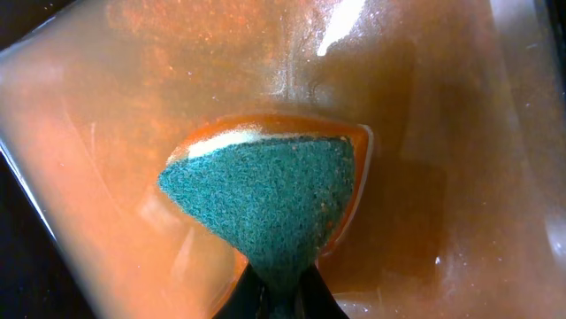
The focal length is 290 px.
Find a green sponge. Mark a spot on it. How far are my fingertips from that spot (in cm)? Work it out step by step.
Where the fingertips would meet: at (279, 263), depth ≈ 9.5 cm
Green sponge: at (263, 190), depth ≈ 7.5 cm
Ahead = object depth − fingertip depth = 7.5 − 9.5 = -2.0 cm
Right of the fingertips ≈ -0.4 cm
Down from the fingertips ≈ -2.7 cm
Total distance = √(ahead² + right² + down²) = √((-2.0)² + (-0.4)² + (-2.7)²) = 3.4 cm
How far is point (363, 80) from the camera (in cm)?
7.9
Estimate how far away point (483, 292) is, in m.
0.086
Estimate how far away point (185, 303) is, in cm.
11.1
